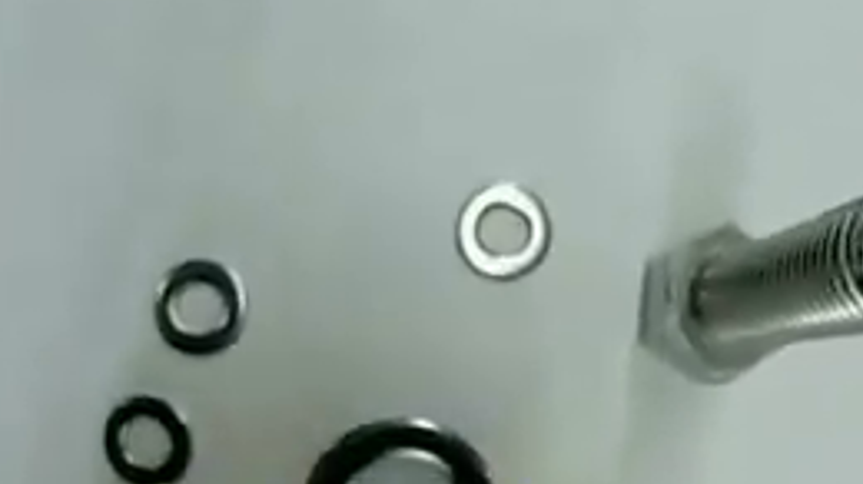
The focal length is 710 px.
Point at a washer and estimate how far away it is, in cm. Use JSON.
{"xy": [502, 266], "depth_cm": 14.0}
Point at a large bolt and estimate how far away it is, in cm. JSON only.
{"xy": [731, 300], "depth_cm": 10.9}
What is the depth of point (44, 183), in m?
0.146
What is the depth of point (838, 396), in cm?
13.2
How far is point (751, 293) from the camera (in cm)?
10.2
